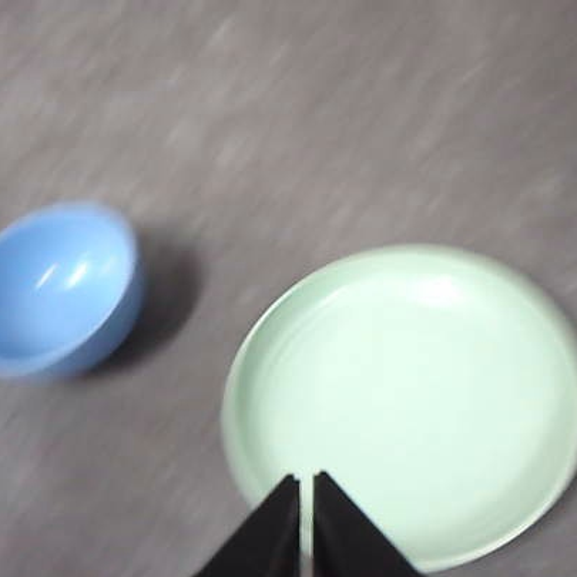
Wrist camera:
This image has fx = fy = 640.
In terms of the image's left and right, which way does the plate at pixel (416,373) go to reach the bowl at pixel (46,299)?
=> left
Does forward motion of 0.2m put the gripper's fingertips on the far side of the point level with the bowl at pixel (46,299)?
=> No.
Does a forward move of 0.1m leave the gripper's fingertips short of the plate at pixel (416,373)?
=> Yes.
